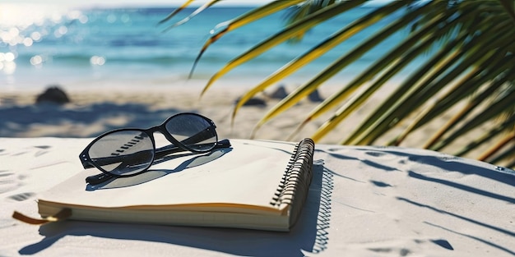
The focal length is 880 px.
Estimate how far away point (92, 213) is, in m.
0.712
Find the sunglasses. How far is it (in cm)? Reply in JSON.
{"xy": [143, 145], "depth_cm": 83.2}
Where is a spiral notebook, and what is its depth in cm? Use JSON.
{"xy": [197, 190], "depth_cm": 71.7}
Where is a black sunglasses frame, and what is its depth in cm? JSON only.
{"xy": [156, 152], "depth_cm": 87.4}
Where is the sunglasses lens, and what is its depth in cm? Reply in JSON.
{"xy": [122, 153], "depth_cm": 81.3}
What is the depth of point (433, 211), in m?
0.755
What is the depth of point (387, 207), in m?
0.763
